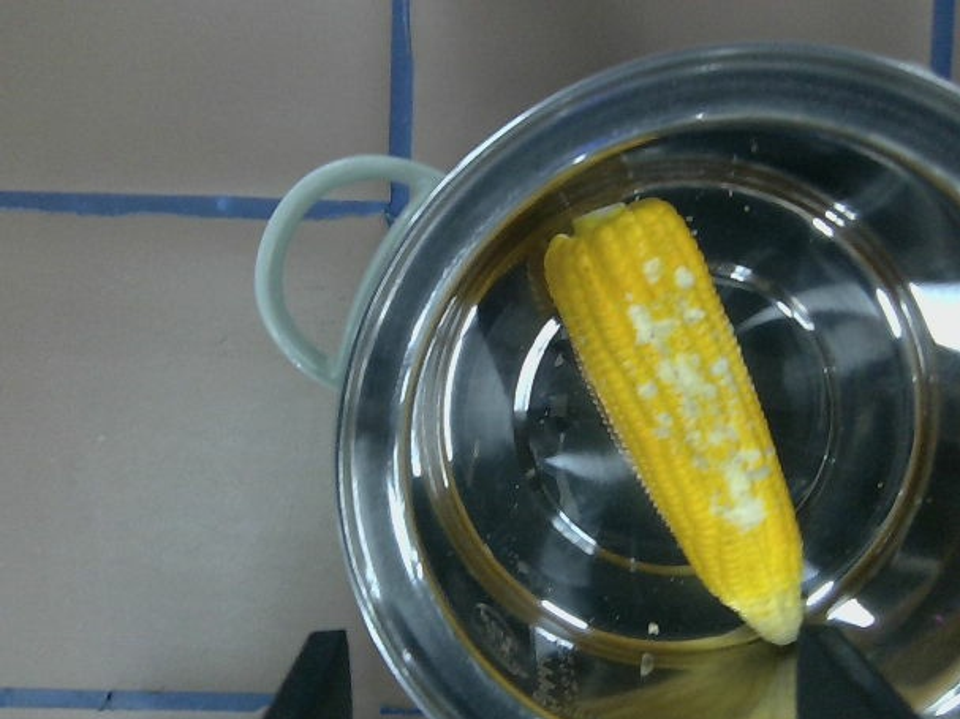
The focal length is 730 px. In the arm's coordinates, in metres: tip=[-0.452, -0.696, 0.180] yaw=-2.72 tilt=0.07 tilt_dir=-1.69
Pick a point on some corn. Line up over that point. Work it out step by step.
Corn: pixel (630, 285)
Spot straight below the gripper: (528, 499)
Error right in the picture: about 0.031 m
Error up in the picture: about 0.085 m
Picture right, in the arm's axes = (cos(yaw), sin(yaw)) = (cos(-2.72), sin(-2.72)) = (-0.912, -0.409)
Picture up, in the arm's axes = (-sin(yaw), cos(yaw)) = (0.409, -0.912)
Move = error right * picture right + error up * picture up = 0.031 * (-0.912, -0.409) + 0.085 * (0.409, -0.912) = (0.006, -0.090) m
Target = tip + move = (-0.452, -0.696) + (0.006, -0.090) = (-0.446, -0.786) m
Distance to move = sqrt(0.006^2 + (-0.090)^2) = 0.090 m
Already lined up (within 0.02 m)? 0.090 >= 0.02, so no
